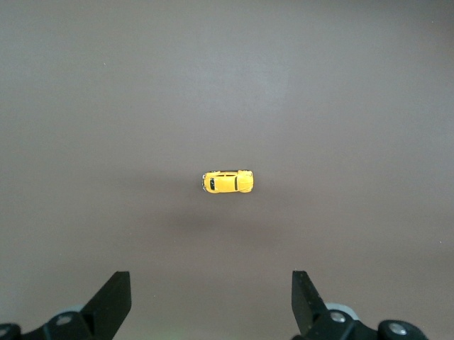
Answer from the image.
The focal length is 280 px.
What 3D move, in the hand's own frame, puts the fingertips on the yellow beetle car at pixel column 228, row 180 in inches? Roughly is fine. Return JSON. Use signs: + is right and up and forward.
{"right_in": 0, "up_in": 0, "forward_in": 16}

